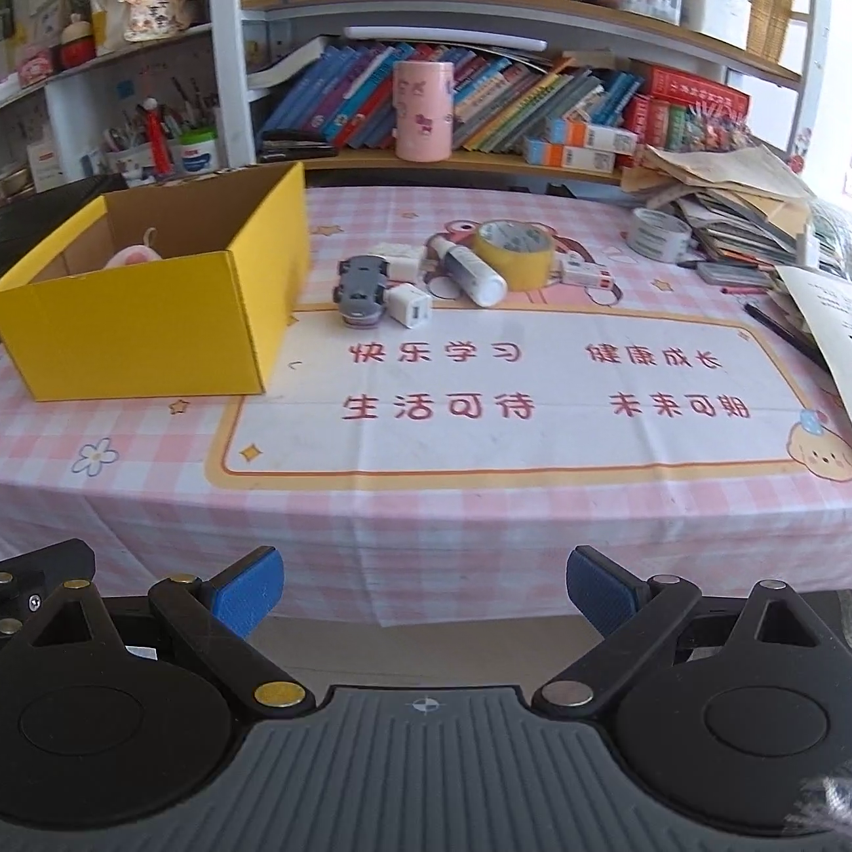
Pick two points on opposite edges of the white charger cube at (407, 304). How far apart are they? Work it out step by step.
Real size ~ 4.4 cm
Opposite edges: (385, 291), (429, 318)
Size in pixels = sqrt((429 - 385)**2 + (318 - 291)**2) = 52 px
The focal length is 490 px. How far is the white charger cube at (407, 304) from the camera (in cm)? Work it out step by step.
Depth = focal length * real size / size in pixels = 490 * 4.4 / 52 = 41.5 cm
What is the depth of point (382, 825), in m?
0.036
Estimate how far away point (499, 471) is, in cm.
30.5
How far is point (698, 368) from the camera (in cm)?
38.8
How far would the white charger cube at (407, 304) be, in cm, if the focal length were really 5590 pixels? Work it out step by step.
Depth = focal length * real size / size in pixels = 5590 * 4.4 / 52 = 473.0 cm
